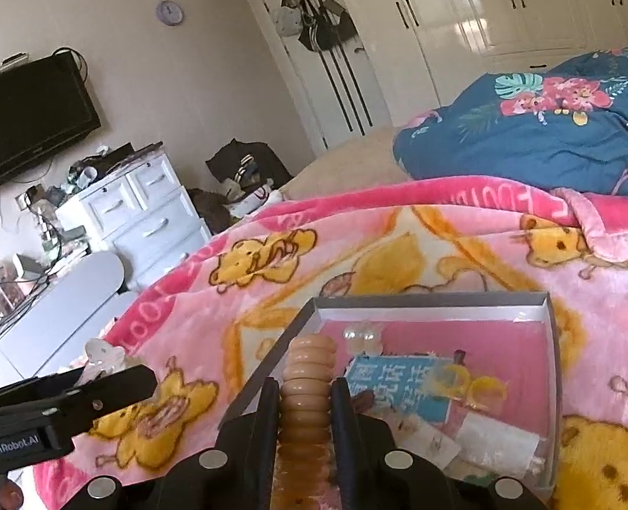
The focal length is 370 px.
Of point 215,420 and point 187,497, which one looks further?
point 215,420

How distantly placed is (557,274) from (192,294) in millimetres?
608

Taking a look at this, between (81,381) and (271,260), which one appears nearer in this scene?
(81,381)

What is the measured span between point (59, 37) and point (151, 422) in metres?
2.074

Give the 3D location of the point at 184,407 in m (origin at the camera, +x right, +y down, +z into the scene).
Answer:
(-0.169, 0.195, 0.424)

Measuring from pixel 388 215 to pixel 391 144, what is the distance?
0.794 m

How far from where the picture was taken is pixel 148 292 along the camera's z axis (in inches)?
26.17

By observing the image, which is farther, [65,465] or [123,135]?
[123,135]

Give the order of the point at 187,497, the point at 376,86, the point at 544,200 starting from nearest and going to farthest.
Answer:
1. the point at 187,497
2. the point at 544,200
3. the point at 376,86

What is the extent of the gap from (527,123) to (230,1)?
320.8 cm

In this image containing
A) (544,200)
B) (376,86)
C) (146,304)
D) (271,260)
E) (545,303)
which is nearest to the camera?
(545,303)

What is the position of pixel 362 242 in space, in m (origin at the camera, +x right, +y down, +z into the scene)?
(0.089, -0.023, 0.661)

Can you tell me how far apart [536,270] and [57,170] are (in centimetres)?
185.9

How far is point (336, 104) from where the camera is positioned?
332.6 cm

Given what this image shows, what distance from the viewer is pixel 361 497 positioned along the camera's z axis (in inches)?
2.46

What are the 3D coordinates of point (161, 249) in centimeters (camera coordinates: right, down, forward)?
(-69.1, -3.8, 156.3)

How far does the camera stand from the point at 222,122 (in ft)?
8.259

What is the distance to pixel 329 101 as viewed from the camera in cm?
334.0

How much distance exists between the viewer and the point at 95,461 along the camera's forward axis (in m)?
0.364

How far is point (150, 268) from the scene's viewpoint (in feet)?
4.893

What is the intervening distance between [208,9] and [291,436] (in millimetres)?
3260

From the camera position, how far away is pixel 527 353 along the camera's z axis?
1.047 ft

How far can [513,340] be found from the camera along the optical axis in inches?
13.47
